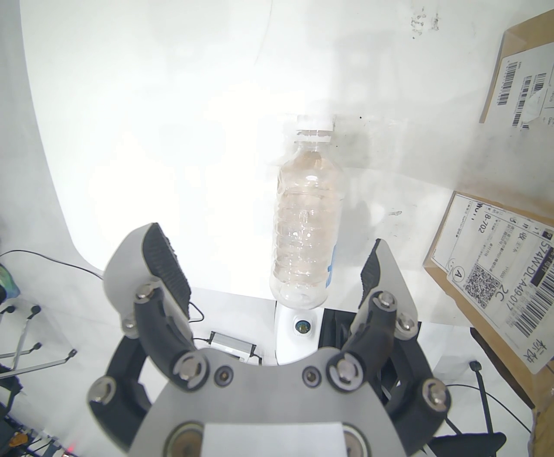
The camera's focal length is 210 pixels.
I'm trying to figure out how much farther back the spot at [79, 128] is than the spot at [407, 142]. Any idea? 34 mm.
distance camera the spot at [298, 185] Looks like 174 mm.
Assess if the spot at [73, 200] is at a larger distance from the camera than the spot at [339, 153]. Yes.
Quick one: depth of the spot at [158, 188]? Looks like 244 mm.
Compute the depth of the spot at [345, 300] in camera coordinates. Maybe 278 mm.
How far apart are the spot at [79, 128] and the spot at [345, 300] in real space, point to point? Just about 391 mm.
